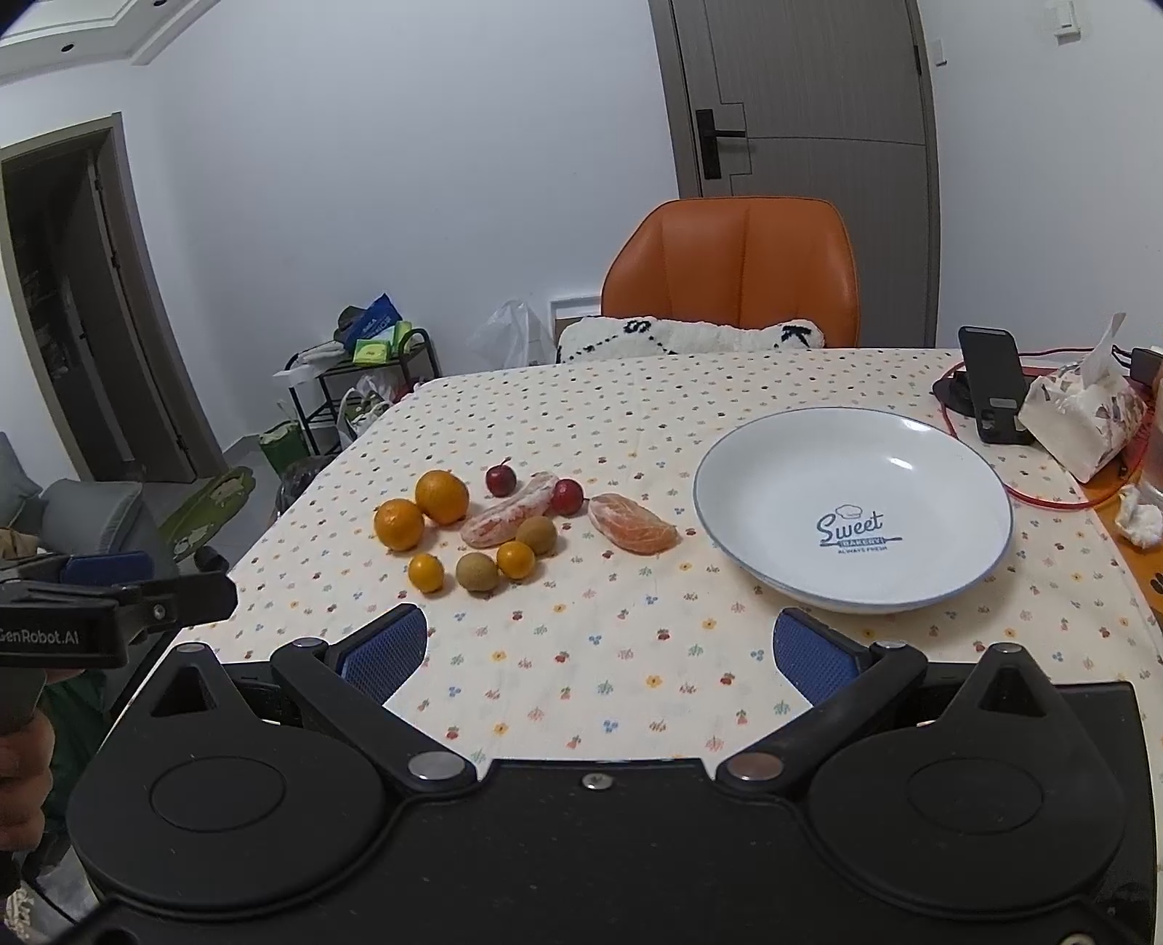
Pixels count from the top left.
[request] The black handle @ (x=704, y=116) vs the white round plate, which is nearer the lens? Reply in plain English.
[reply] That's the white round plate.
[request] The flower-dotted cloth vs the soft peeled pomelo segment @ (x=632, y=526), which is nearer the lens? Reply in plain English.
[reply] That's the flower-dotted cloth.
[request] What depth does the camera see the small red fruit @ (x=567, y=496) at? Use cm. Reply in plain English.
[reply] Its depth is about 38.9 cm.
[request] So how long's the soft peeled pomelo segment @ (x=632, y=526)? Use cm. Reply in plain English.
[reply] I'd put the soft peeled pomelo segment @ (x=632, y=526) at 6.4 cm.
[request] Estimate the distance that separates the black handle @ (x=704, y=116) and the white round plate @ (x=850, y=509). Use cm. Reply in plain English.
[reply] Estimated: 158.9 cm.
